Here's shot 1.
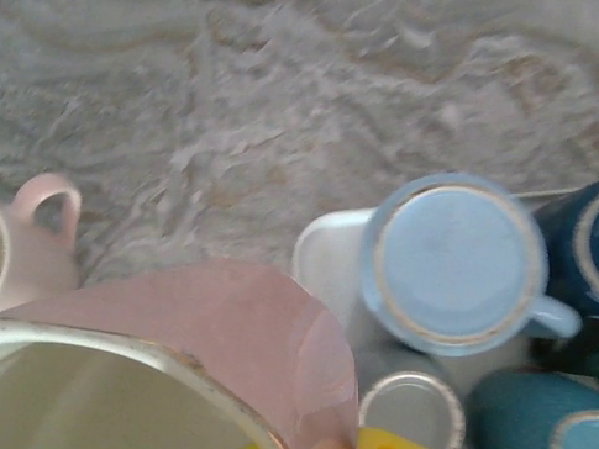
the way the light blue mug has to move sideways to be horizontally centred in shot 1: left.
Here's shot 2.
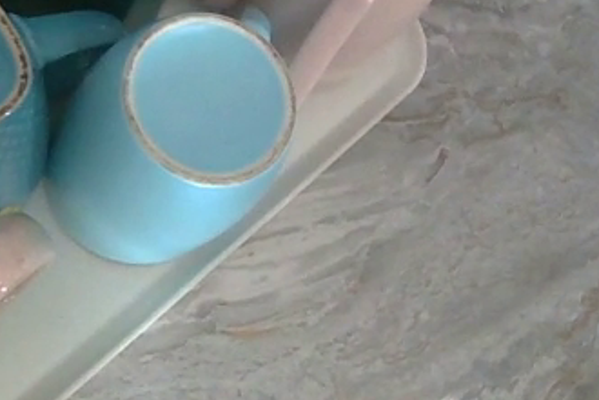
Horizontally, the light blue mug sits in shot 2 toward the left.
